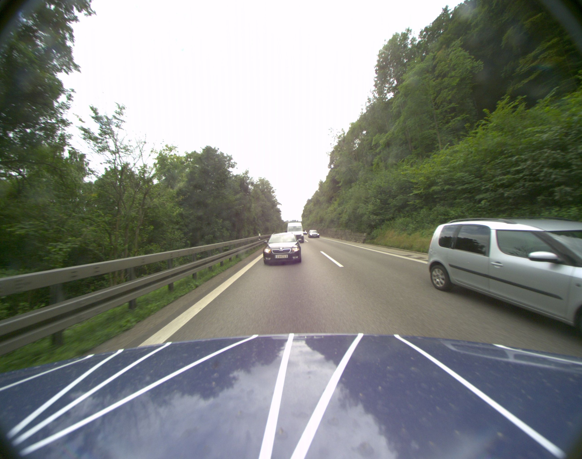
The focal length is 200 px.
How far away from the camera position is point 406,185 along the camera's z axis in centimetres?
1768

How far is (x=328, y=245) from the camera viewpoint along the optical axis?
1960cm

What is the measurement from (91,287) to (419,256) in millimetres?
6829

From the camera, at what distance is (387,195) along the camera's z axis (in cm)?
1875

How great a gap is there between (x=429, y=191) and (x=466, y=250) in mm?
11888

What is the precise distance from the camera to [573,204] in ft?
24.9

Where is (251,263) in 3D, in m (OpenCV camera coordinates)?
(-2.13, 1.67, 10.78)

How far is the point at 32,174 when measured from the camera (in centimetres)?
959

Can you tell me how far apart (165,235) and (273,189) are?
61.7m

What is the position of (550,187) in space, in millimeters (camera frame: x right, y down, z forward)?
(10122, -1758, 8025)

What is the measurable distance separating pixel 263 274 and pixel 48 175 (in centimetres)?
1215

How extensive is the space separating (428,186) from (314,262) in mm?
11703

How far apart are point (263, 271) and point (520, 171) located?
492 inches

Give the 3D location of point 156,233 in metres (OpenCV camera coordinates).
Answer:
(-9.14, 0.09, 13.74)

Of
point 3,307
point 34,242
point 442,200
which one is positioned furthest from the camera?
point 442,200

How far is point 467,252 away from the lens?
509 centimetres

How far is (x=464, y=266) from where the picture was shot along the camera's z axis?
407cm

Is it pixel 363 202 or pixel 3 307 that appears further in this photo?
pixel 363 202

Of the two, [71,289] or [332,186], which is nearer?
[71,289]

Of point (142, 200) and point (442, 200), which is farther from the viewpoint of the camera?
point (442, 200)

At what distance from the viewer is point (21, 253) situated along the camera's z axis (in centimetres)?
908

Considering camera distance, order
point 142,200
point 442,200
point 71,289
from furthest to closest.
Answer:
point 442,200 > point 142,200 > point 71,289

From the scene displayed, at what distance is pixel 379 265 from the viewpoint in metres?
8.53
